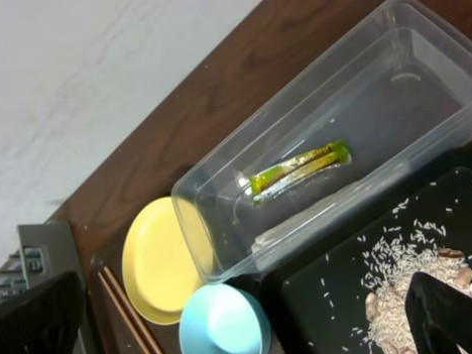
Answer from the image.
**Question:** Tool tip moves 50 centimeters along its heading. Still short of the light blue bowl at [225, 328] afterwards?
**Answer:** no

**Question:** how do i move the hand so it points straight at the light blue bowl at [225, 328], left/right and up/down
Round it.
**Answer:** left 2 centimeters / down 28 centimeters

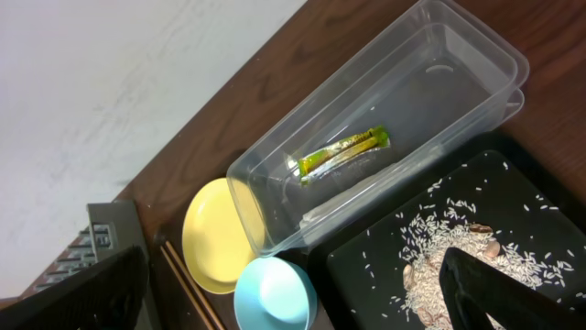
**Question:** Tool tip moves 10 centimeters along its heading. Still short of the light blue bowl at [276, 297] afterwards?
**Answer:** yes

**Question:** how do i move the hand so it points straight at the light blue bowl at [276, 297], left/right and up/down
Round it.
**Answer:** left 2 centimeters / down 28 centimeters

